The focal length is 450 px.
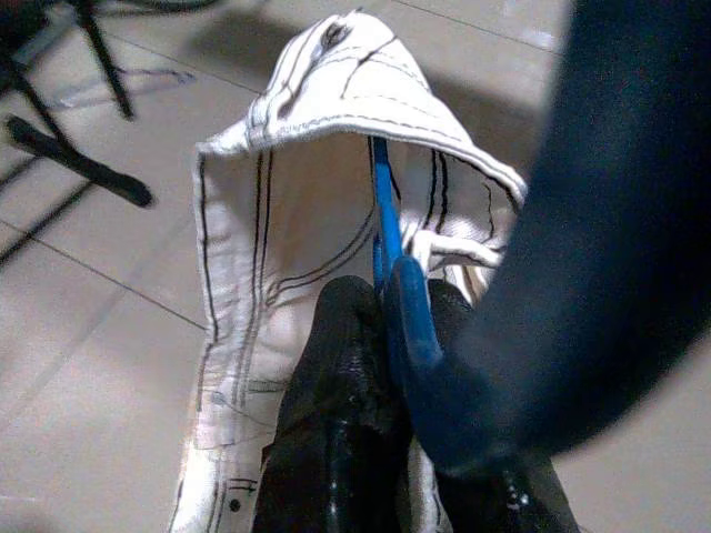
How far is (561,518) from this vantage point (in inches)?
2.51

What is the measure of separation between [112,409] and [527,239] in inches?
29.77

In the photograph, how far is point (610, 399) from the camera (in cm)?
6.5

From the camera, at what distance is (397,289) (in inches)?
2.90

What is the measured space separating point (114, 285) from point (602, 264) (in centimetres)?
85.3

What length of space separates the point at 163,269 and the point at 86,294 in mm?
135

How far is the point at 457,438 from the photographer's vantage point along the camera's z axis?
7.1 cm

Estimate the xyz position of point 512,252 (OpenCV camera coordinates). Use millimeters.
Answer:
(26, -1, 72)

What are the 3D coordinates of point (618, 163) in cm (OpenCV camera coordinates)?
(3.5, -1.3, 6.0)

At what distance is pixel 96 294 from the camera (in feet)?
2.537

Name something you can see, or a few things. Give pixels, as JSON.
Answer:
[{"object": "blue hanger", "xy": [384, 239]}]

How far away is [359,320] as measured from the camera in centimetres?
7.4

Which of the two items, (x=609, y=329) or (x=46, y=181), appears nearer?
(x=609, y=329)

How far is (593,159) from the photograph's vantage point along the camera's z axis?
0.061 meters

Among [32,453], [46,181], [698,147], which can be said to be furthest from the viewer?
[46,181]

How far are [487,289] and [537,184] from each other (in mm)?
19

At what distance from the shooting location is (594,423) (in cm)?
6.8

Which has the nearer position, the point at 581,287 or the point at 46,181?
the point at 581,287
